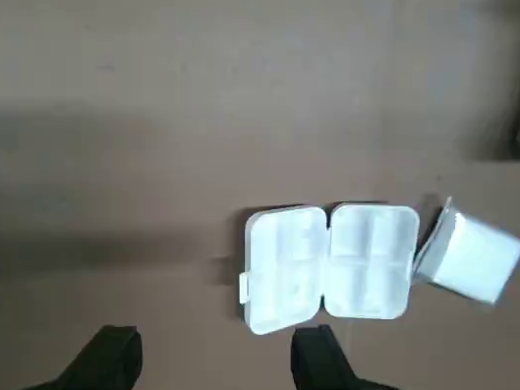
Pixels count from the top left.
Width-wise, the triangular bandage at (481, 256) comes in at 0.07 m.
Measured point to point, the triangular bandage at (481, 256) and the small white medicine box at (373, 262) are 0.12 m apart.
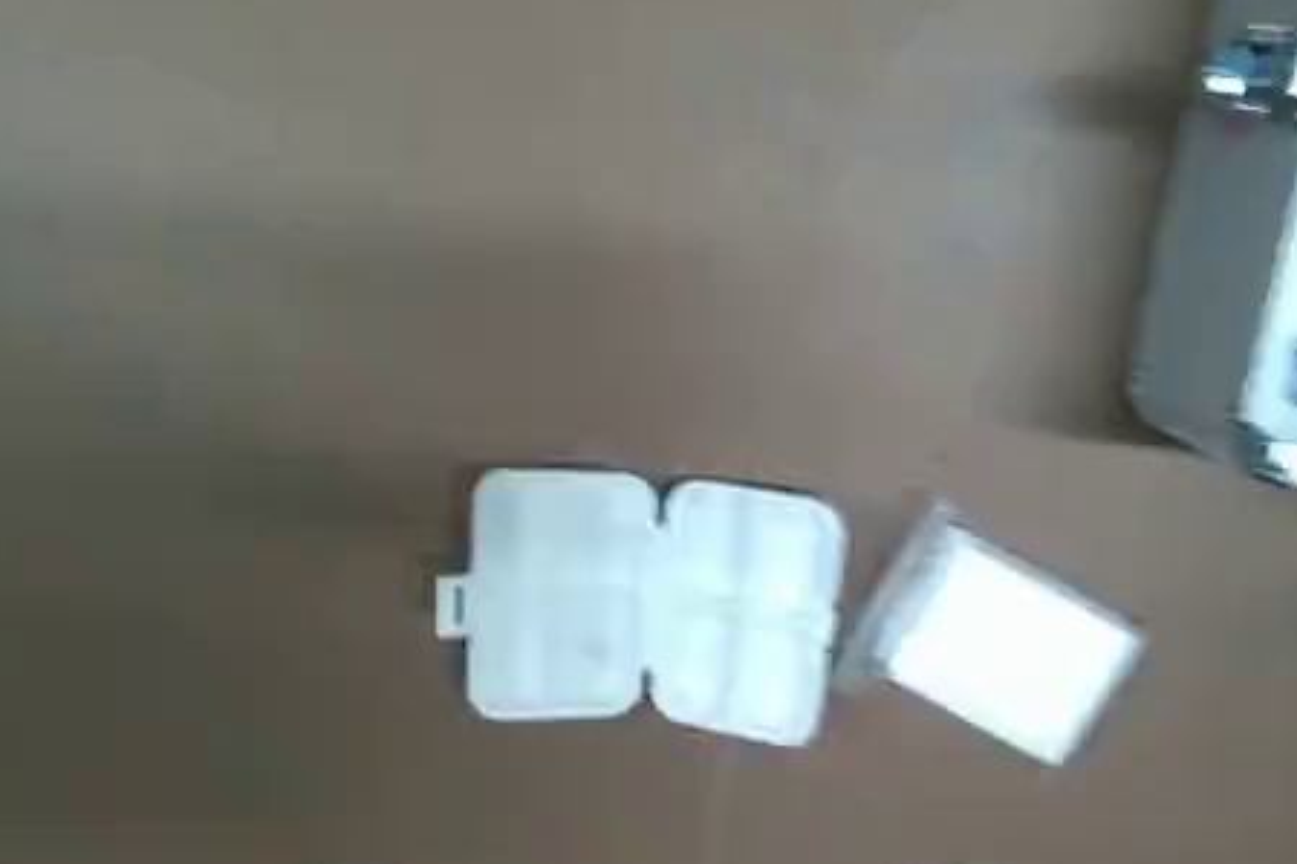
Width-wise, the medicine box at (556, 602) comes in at 0.10 m.
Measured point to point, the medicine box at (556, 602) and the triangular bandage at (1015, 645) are 0.20 m apart.
